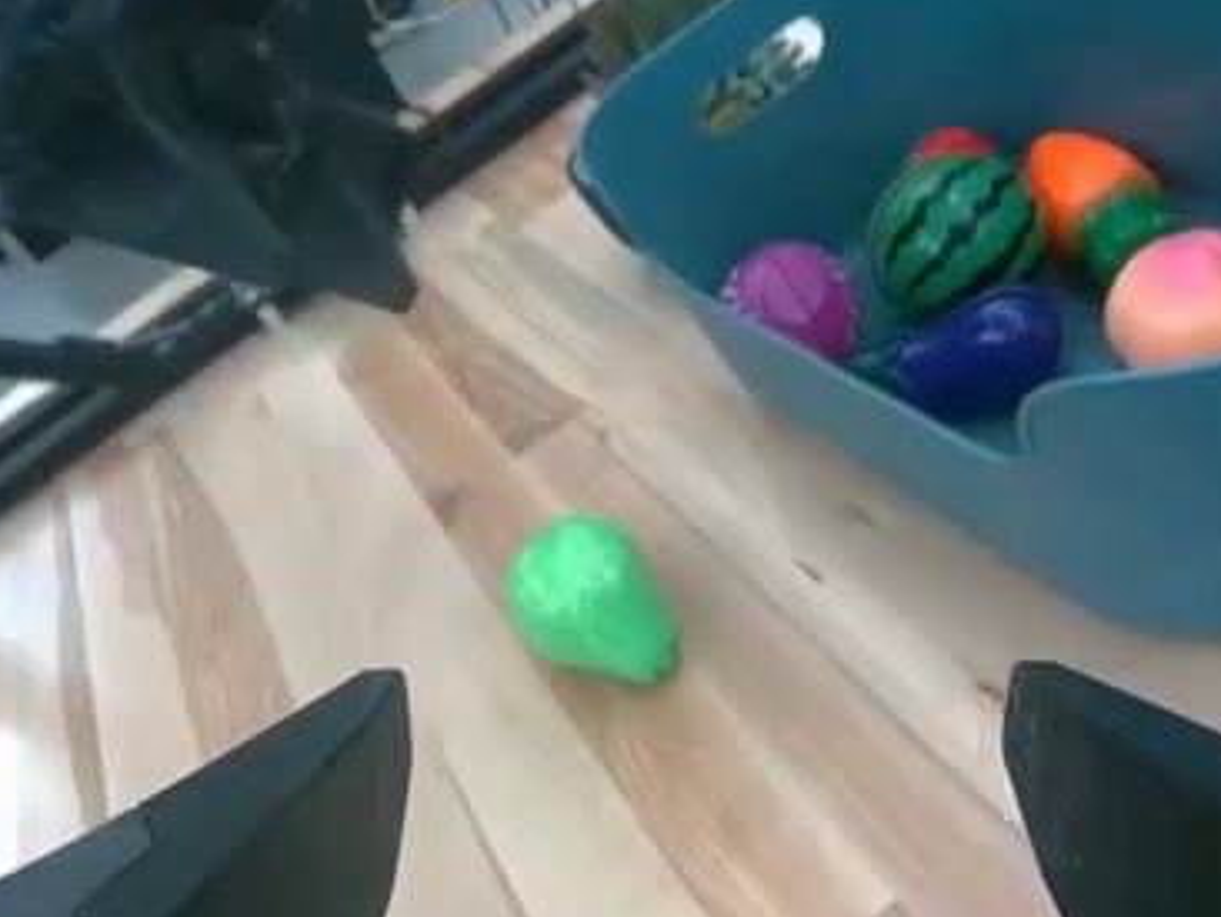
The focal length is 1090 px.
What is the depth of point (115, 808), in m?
0.437
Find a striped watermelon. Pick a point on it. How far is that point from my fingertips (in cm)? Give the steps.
Where the fingertips would meet: at (714, 707), depth ≈ 10.9 cm
Striped watermelon: at (949, 228), depth ≈ 37.0 cm
Forward = object depth − fingertip depth = 37.0 − 10.9 = 26.1 cm
Right of the fingertips ≈ 10.6 cm
Down from the fingertips ≈ -11.9 cm
Distance = √(forward² + right² + down²) = √(26.1² + 10.6² + (-11.9)²) = 30.6 cm
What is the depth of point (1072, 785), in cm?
9.3
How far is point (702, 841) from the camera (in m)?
0.313
